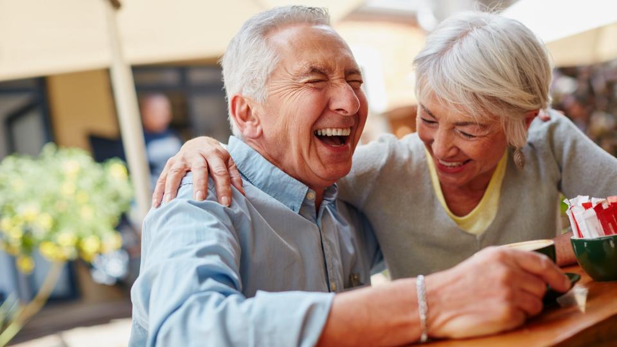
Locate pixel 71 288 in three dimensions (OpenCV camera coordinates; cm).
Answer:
(-296, 144, 694)

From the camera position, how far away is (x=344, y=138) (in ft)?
5.28

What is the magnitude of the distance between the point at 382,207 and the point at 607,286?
787 mm

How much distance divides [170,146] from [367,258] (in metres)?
5.96

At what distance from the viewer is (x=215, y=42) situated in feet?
10.2

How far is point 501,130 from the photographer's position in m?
1.69

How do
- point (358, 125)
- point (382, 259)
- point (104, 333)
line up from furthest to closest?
1. point (104, 333)
2. point (382, 259)
3. point (358, 125)

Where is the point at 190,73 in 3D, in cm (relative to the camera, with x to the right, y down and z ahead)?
(-166, -140, 779)

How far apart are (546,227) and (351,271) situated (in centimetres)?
68

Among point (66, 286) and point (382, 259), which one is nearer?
point (382, 259)

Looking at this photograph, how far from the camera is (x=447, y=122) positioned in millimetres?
1651

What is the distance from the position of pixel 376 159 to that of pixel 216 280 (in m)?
0.99

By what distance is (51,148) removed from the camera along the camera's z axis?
484 centimetres

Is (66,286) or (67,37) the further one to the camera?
(66,286)

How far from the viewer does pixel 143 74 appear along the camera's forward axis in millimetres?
7488

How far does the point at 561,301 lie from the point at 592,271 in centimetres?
19

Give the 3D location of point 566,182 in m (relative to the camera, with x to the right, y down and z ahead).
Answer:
(0.84, 0.03, 1.80)

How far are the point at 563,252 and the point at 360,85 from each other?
735 mm

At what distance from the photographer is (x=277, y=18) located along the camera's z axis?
1537 millimetres

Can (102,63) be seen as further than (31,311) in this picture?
No

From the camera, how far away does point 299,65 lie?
58.0 inches

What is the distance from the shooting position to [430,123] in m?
1.72

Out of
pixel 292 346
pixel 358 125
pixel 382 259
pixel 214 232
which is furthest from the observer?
pixel 382 259
